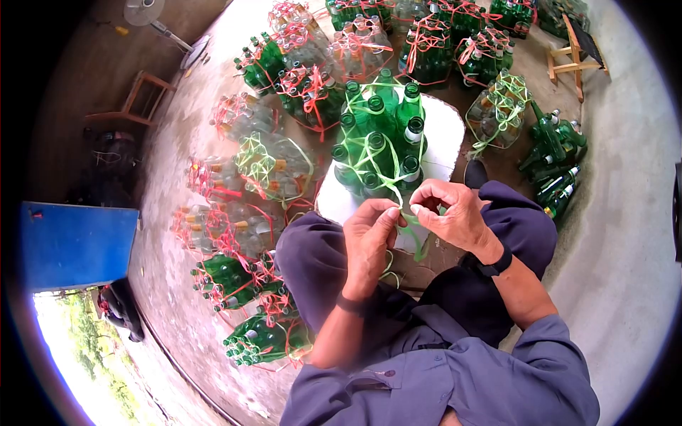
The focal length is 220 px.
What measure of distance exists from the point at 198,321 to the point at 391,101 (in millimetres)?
1559

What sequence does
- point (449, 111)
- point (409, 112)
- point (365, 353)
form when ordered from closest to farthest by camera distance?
point (365, 353), point (409, 112), point (449, 111)

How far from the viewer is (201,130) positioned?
1.087 m

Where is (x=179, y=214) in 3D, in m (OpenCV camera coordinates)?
(-0.833, 0.006, 0.789)

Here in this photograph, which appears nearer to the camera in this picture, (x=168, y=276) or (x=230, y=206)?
(x=230, y=206)

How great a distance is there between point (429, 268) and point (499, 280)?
0.505 meters

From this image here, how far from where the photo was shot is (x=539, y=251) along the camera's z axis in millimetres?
269

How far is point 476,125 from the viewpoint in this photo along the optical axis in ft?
2.108

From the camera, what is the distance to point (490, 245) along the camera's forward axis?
0.265 meters

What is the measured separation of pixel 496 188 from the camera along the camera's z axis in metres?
0.454

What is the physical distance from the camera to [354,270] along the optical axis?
310mm

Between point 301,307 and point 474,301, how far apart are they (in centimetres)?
34.0

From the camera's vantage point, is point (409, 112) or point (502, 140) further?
point (502, 140)

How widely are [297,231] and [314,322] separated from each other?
17.9cm

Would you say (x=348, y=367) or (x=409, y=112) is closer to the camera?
(x=348, y=367)

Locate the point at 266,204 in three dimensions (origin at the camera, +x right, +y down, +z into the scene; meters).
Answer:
(-0.398, -0.041, 0.925)

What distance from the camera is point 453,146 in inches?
21.89

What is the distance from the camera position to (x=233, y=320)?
0.935m

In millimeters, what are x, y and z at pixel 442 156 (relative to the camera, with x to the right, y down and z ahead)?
(241, -159, 564)

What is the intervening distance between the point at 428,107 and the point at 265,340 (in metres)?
1.015

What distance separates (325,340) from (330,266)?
13.1 cm

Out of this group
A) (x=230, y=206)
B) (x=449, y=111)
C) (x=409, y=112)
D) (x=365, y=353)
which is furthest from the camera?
(x=230, y=206)

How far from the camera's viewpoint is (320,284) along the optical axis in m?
0.353
